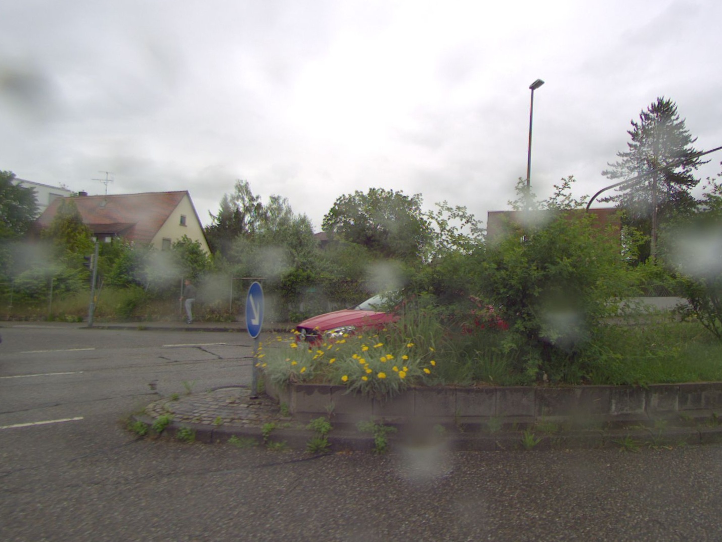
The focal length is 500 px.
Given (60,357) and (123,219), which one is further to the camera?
(123,219)

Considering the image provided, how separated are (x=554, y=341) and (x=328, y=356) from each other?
264 centimetres

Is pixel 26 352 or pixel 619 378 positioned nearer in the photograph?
pixel 619 378

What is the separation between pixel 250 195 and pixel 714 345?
71.6m

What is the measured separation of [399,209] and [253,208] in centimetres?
2452

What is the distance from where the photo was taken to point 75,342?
466 inches

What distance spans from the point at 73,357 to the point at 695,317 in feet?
35.2

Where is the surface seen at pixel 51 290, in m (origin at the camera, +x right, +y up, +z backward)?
(-15.32, -0.92, -24.84)

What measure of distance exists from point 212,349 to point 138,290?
525 inches

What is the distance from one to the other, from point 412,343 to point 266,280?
1571cm

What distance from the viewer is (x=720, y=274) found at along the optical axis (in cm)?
749

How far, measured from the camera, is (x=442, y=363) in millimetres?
5271

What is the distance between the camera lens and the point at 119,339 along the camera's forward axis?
12.5 metres

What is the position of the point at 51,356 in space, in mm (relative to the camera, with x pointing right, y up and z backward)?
(-5874, -1551, -9502)

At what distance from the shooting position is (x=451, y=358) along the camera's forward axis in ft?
18.6

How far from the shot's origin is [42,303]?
2430 cm

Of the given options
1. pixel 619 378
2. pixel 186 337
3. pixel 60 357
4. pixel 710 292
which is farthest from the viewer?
pixel 186 337

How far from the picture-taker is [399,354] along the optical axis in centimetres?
466

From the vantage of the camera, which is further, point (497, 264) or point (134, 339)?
point (134, 339)

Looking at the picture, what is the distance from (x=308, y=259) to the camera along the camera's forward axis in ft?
73.1

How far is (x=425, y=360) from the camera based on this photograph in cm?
499

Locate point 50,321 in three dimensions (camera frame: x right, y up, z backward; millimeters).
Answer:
(-13336, -2078, -21513)

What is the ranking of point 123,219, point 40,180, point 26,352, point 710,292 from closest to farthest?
point 710,292, point 26,352, point 123,219, point 40,180
